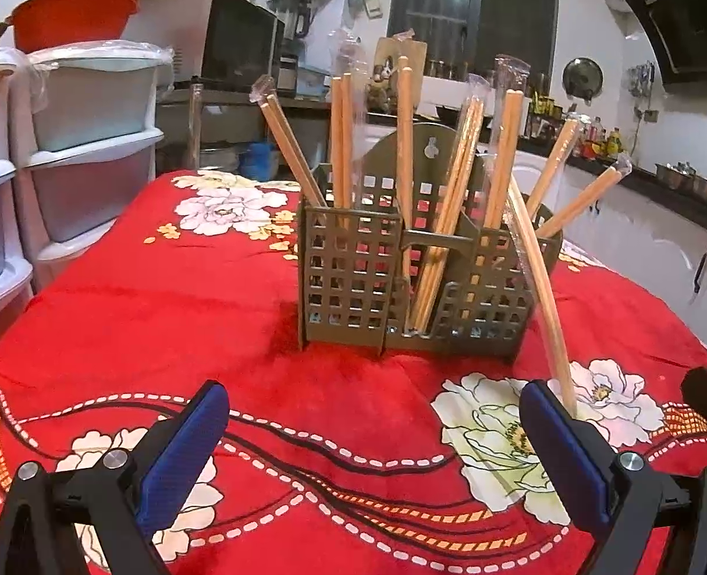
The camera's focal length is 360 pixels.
Please tell me the depth of the red floral cloth seen at (315, 499) as seen from the camera. (in cm) Number only.
15.3

Guess how far the surface at (380, 2) is from the lens. (in cm) Number only.
182.3

camera-to-surface at (437, 2) minus camera-to-perforated olive caddy seen at (408, 277), in cm? Number only.
166.2

What is the distance between the camera and the surface at (84, 345), in cm? Number only.
21.4

So is the surface at (206, 561) further from the camera than 20 centimetres, would you say?
no

